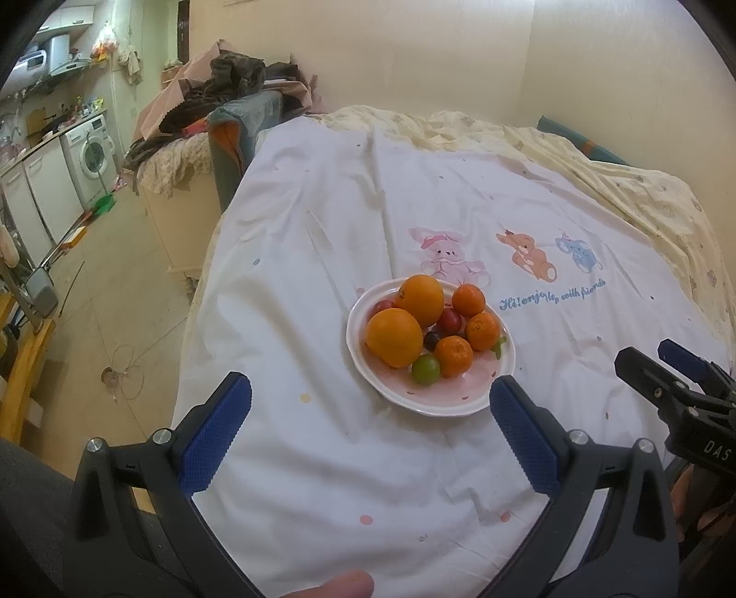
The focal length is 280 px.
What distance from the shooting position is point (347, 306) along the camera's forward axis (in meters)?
0.342

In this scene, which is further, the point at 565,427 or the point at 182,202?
the point at 182,202

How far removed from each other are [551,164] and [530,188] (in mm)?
365

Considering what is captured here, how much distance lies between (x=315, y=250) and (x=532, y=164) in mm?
920

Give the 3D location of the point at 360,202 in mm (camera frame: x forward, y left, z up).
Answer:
(508, 17, 172)

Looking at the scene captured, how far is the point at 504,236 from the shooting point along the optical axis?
492 mm

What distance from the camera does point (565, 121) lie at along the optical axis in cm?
112.1

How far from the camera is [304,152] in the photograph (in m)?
0.592

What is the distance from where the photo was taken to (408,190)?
573 millimetres

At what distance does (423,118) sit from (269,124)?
0.722 metres

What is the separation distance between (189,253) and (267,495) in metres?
0.887

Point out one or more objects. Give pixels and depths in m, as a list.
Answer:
- bed (322, 258): 0.389 m
- pale plate (433, 405): 0.254 m
- green plum (424, 369): 0.280 m
- dark grape (431, 341): 0.322 m

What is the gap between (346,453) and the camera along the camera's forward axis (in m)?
0.217

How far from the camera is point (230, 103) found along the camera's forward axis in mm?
405

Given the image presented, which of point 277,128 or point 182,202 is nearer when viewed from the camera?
point 277,128

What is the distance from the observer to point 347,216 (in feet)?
1.543

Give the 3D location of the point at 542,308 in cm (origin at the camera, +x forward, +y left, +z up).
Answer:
(36.4, -25.5, -1.9)

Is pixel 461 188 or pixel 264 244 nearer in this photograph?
pixel 264 244
